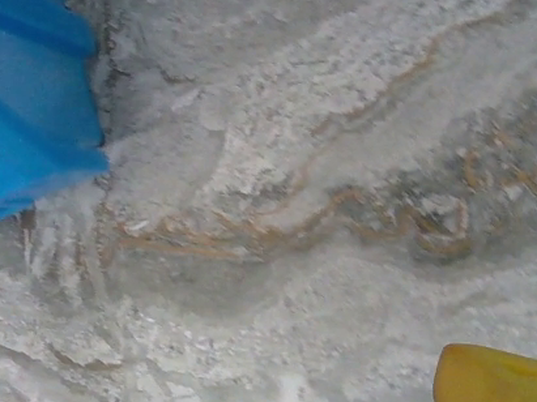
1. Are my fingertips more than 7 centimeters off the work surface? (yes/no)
yes
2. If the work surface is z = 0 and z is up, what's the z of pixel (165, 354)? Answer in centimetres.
0.0
